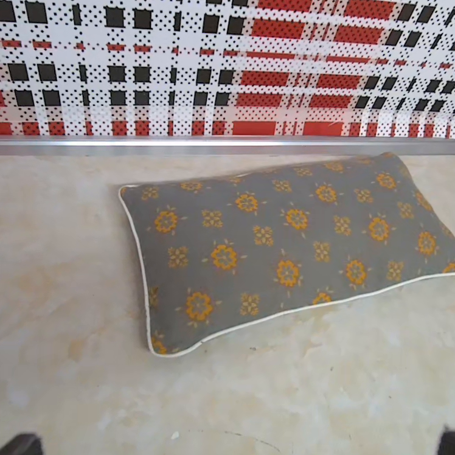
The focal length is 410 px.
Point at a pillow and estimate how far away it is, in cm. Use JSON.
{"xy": [261, 245], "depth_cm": 39.1}
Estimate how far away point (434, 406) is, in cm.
38.9
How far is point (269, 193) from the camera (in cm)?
43.3
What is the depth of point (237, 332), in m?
0.397
